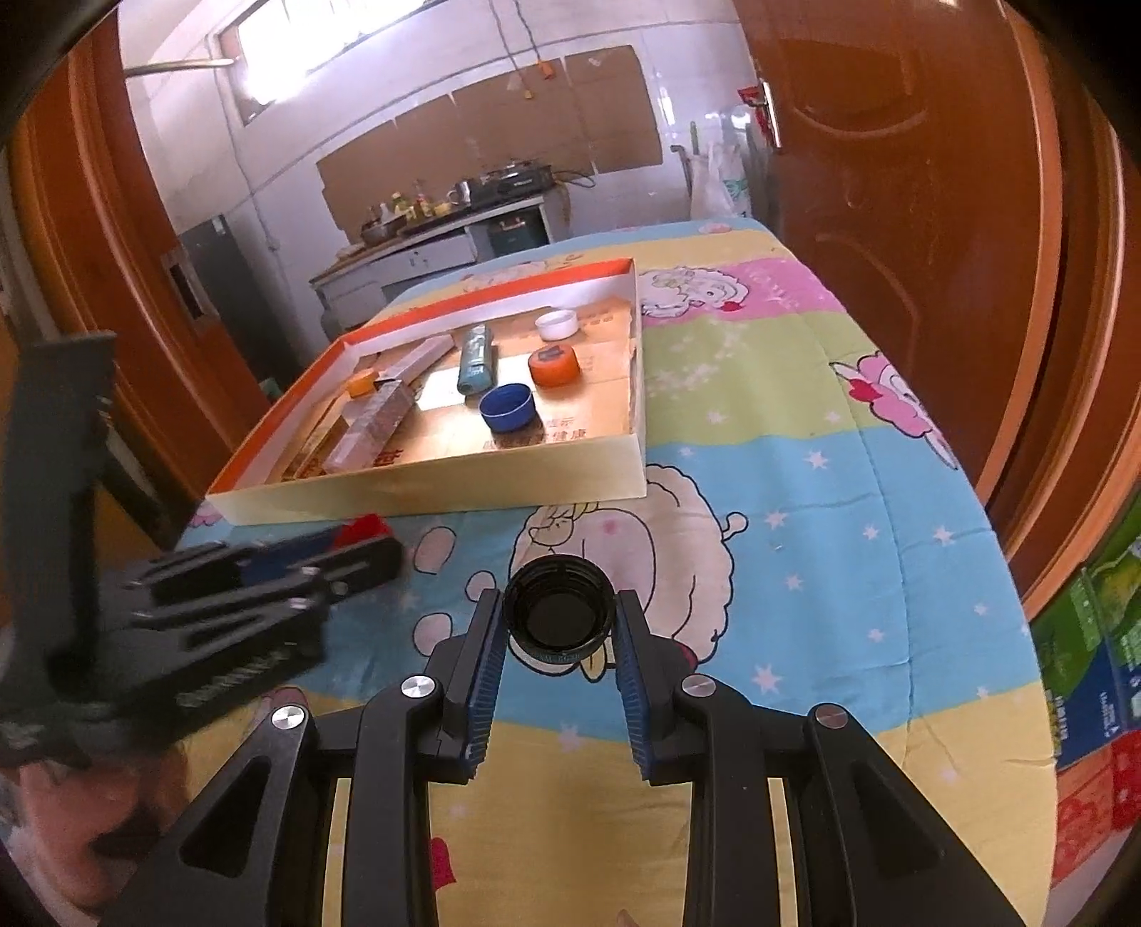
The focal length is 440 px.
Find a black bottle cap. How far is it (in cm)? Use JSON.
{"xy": [560, 600], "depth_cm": 11.7}
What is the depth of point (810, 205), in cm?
67.0
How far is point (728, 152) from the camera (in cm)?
103.7
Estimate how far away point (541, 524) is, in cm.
18.5
